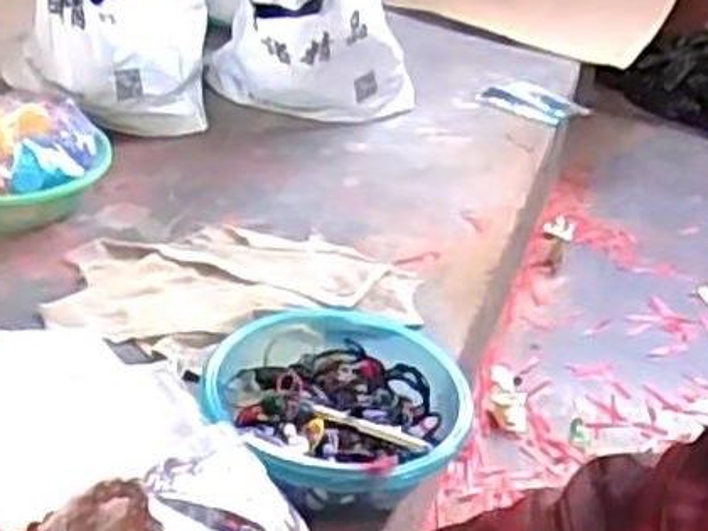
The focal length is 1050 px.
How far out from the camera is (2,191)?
111.8 cm

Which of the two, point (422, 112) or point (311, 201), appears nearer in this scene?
point (311, 201)

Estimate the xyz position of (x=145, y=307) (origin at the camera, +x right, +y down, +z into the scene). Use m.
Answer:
(-0.214, 0.043, 1.065)

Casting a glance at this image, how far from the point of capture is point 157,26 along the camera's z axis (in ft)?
4.77

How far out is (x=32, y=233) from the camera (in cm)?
118.3

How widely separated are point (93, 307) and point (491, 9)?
132.2cm

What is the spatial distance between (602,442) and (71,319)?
0.67 meters

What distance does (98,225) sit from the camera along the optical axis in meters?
1.21

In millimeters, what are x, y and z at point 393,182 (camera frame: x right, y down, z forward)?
(51, -107, 1368)

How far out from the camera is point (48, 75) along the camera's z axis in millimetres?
1406

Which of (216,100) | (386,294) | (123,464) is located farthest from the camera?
(216,100)

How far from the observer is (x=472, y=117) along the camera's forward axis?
1623 mm

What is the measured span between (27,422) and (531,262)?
3.110 ft

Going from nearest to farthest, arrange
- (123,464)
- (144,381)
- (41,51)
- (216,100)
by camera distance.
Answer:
(123,464), (144,381), (41,51), (216,100)

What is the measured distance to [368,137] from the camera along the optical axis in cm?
152.2

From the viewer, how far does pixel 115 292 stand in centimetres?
107.8

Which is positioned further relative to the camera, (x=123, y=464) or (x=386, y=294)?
(x=386, y=294)

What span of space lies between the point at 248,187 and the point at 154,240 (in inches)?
6.96

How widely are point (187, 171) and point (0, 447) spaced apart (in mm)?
587

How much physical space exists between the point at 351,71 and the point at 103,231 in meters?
0.47

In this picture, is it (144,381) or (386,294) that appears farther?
(386,294)

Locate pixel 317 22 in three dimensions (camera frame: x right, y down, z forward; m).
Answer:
(-0.047, -0.311, 1.349)

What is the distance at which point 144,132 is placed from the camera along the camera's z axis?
1427mm
